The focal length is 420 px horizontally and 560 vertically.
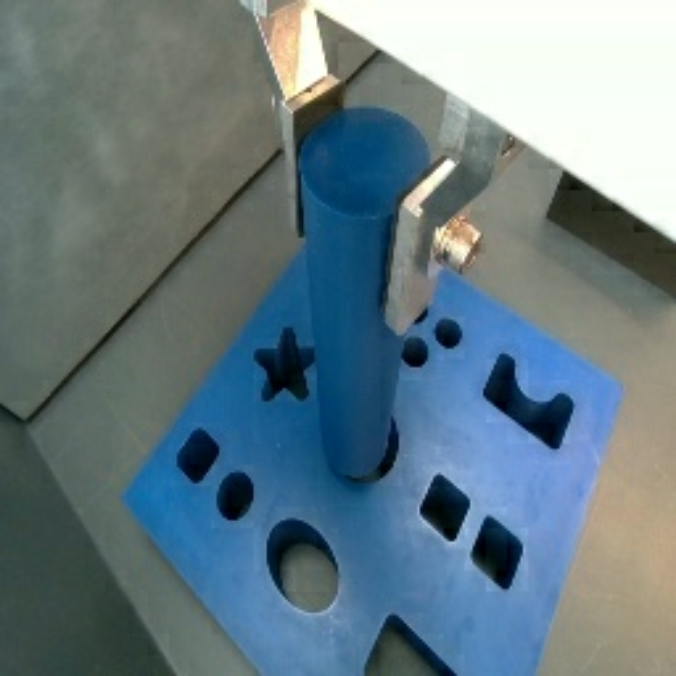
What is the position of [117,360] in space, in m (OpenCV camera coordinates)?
(-0.182, 0.013, 0.353)

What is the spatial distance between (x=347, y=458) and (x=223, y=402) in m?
0.095

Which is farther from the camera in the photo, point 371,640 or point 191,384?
point 191,384

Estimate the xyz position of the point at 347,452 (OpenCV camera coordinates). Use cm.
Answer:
(0.9, 4.6, 22.5)

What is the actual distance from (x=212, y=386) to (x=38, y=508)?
5.13 inches

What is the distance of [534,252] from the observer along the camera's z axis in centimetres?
37.3

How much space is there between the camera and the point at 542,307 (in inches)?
13.74

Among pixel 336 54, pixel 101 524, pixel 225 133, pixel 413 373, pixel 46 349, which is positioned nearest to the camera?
pixel 413 373

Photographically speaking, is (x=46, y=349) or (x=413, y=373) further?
(x=46, y=349)

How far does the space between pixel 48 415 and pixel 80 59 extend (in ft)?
0.729

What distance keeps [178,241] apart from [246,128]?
113 mm

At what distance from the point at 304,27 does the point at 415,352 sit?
0.197 meters

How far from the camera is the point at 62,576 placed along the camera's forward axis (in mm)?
247

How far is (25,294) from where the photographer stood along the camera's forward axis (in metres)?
0.325

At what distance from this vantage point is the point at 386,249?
0.431ft

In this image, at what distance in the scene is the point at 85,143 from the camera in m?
0.343

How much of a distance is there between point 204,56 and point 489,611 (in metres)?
0.411

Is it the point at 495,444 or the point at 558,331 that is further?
the point at 558,331

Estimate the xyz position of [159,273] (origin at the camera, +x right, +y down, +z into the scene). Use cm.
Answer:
(-15.7, -4.7, 38.1)

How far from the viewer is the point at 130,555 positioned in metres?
0.288

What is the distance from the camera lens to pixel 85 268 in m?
0.347

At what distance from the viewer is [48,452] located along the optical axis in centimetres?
32.2

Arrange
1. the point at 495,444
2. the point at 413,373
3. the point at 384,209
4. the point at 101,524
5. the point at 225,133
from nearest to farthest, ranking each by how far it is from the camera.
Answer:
the point at 384,209 < the point at 495,444 < the point at 413,373 < the point at 101,524 < the point at 225,133
